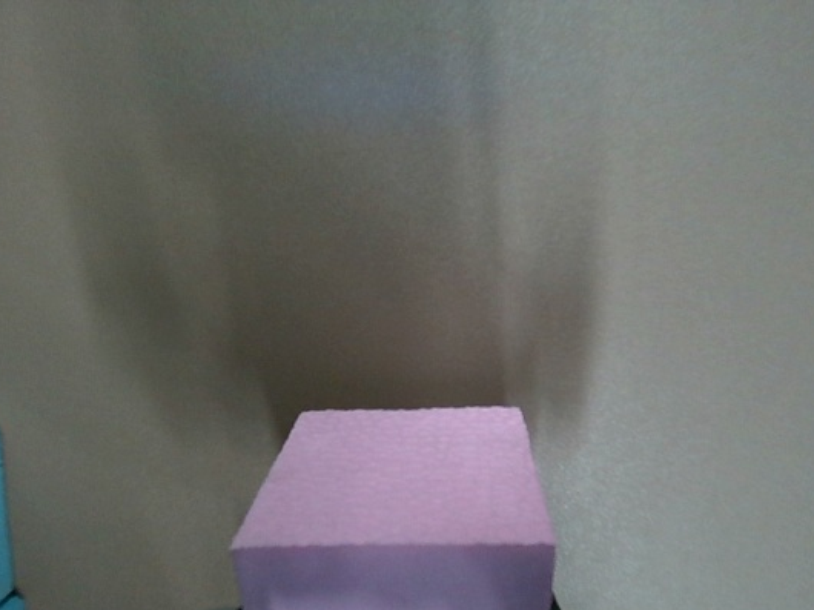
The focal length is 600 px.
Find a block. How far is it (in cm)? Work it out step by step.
Location: (392, 552)
Edge pixels: (237, 572), (552, 572)
Apparent span = 552 - 237 = 315 px
Real span ≈ 5.6 cm
Distance = focal length * real span / apparent span = 600 * 5.6 / 315 = 10.7 cm
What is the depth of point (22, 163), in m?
0.16
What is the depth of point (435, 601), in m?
0.11
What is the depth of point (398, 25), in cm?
14.8
